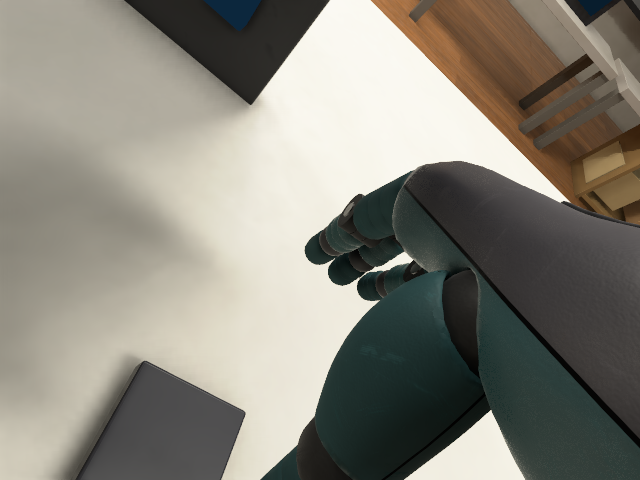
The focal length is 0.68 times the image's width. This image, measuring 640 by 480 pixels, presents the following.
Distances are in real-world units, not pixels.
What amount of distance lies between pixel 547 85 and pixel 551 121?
53.6cm

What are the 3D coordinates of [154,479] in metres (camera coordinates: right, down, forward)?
(-0.085, 0.123, 0.225)

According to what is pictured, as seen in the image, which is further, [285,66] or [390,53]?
[390,53]

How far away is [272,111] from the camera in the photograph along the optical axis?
0.423 meters

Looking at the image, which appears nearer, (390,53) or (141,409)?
(141,409)

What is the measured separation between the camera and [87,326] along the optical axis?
0.827ft

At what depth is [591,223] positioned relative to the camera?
0.073 m

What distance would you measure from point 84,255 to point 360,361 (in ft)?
0.774

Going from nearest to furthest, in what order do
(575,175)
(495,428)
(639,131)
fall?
1. (495,428)
2. (639,131)
3. (575,175)

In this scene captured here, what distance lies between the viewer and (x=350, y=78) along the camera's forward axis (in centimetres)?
53.1

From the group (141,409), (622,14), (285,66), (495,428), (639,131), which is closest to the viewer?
(141,409)

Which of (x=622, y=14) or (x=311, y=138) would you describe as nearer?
(x=311, y=138)

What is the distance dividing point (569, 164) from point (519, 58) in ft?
3.402

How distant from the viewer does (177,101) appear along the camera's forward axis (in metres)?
0.359

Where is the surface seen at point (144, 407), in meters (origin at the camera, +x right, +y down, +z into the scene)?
(-0.094, 0.090, 0.236)

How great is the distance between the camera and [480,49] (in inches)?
124.33

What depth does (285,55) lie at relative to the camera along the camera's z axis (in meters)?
0.361

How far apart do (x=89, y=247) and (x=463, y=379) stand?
10.09 inches

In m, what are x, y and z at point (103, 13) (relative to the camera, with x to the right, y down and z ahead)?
(-0.173, -0.181, 0.352)

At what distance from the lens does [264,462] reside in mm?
279

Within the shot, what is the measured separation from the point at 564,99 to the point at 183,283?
9.938 feet

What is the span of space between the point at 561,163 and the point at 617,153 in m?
0.337

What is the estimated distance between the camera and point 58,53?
31.4 centimetres
